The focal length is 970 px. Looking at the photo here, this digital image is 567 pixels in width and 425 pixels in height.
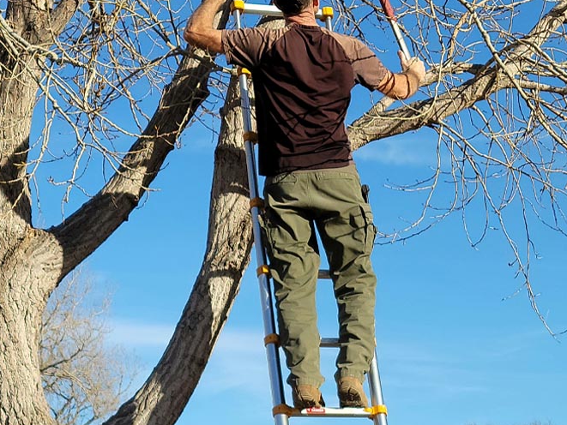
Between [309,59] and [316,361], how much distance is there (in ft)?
4.85

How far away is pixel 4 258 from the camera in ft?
17.8

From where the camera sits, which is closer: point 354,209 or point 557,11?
point 354,209

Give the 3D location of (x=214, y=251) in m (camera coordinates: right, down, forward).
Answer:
(-0.38, 0.22, 5.37)

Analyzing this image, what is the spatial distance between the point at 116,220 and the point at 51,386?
22598 millimetres

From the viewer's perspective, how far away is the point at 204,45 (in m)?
4.73

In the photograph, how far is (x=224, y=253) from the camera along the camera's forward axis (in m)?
5.35

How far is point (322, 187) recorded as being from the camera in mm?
4590

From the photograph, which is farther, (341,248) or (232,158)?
(232,158)

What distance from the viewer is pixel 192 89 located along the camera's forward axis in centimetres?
583

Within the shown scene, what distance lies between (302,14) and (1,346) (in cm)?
239

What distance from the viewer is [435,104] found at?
5976 mm

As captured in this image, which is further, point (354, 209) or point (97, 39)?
point (97, 39)

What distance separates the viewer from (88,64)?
5.47 meters

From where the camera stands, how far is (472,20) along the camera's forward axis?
5.80m

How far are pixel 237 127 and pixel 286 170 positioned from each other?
0.99m

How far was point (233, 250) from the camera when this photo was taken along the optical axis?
17.5ft

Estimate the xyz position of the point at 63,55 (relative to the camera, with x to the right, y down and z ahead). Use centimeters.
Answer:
(-126, -90, 553)

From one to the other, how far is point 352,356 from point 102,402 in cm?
2411

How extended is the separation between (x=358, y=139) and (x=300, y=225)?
1391 millimetres

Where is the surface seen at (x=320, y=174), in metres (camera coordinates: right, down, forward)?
(0.17, -0.18, 4.61)
